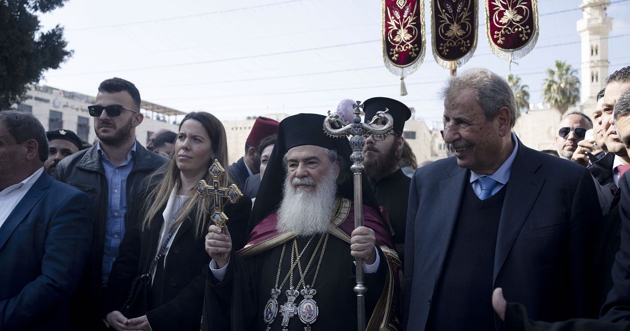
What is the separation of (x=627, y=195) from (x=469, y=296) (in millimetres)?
937

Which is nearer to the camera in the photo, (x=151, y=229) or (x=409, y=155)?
(x=151, y=229)

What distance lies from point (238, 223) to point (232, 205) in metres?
0.15

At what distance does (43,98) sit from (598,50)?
5467cm

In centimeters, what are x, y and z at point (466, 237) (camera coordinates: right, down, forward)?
(84, 40, 296)

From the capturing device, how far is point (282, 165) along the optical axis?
4.09 m

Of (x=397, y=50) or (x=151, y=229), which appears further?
(x=397, y=50)

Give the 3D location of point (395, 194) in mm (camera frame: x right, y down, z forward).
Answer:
(673, 240, 4469)

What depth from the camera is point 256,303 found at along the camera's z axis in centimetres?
352

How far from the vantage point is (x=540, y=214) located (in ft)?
9.07

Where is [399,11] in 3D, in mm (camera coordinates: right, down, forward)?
(986, -1789, 6219)

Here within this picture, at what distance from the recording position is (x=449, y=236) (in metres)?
2.95

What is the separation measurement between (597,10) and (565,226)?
5771 cm

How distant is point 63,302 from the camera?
369cm

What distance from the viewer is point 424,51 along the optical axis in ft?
20.1

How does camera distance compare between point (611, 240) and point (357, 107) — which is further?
point (357, 107)

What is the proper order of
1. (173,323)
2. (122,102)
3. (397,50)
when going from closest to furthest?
(173,323) < (122,102) < (397,50)

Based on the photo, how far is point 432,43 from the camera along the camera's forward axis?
5.96m

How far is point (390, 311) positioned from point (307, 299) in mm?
524

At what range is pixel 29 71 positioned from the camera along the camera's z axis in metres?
15.2

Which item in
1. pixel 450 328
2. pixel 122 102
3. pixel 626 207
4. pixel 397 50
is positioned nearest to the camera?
pixel 626 207

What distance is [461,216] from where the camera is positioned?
3029 millimetres

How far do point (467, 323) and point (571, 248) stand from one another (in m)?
0.65
